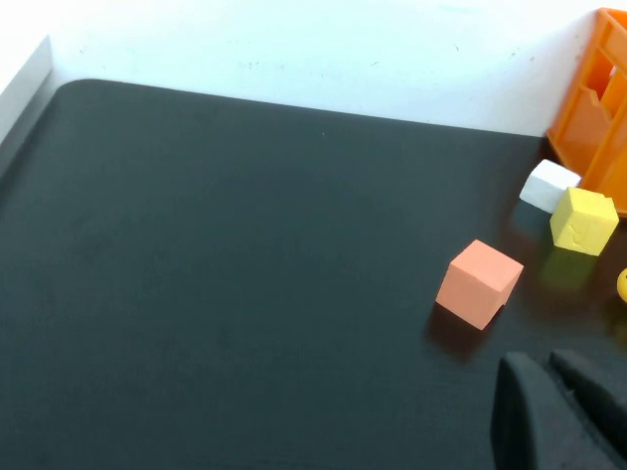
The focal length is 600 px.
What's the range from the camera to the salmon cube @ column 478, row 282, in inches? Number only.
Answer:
15.3
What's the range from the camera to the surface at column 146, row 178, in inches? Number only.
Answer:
18.9
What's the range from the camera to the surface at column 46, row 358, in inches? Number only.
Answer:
13.0
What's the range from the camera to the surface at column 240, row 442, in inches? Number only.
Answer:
12.2
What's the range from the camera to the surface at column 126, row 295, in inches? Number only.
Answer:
14.9
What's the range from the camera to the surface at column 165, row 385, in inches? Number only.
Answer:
13.0
